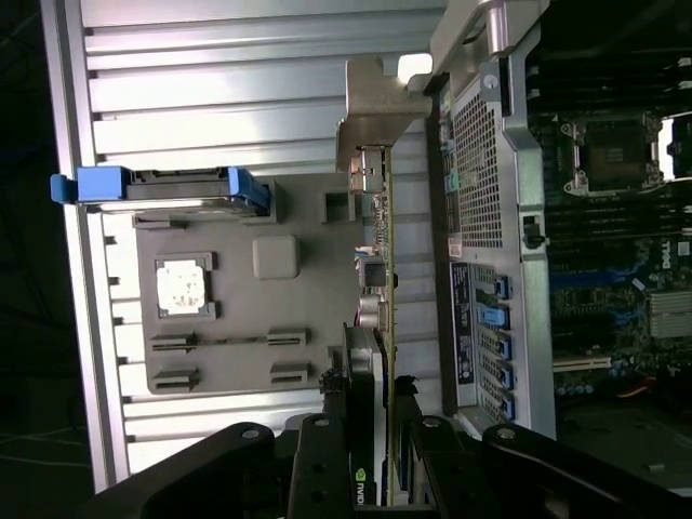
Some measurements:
> How far is the gpu at column 381, row 270 from where the picture was taken? No need to be exact.
roughly 15 centimeters
> Estimate the camera's range to the spot at pixel column 248, row 175. No need to be exact.
roughly 27 centimeters
> Please verify whether the lens is less than 42 centimeters from the spot at pixel column 584, row 18. True or false?
true
> Give the depth of the spot at pixel column 474, row 484 relative to the camera. No need to be exact.
roughly 8 centimeters
> Need to know how much deeper the spot at pixel column 437, row 177 is than the spot at pixel column 207, row 204. No need to be exact.
roughly 13 centimeters
> Estimate the camera's range to the spot at pixel column 366, row 393. No need to be exact.
roughly 14 centimeters
> Give me the range from the camera to the spot at pixel column 404, row 416. No need to be exact.
roughly 12 centimeters
